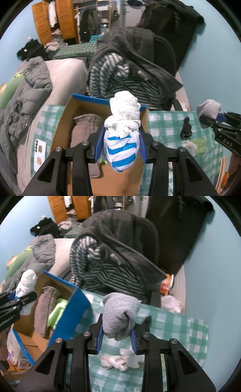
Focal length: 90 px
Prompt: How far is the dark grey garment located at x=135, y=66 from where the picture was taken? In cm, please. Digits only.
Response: 41

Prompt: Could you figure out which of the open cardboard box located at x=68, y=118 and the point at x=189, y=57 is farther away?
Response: point at x=189, y=57

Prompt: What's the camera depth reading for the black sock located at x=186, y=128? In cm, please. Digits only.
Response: 28

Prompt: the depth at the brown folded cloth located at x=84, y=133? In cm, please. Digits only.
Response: 25

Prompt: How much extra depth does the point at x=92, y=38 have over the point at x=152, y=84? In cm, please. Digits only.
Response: 101

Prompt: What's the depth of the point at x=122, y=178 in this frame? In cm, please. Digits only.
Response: 22

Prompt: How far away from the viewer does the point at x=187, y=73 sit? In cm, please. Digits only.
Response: 75

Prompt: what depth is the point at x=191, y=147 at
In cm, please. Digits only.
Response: 23

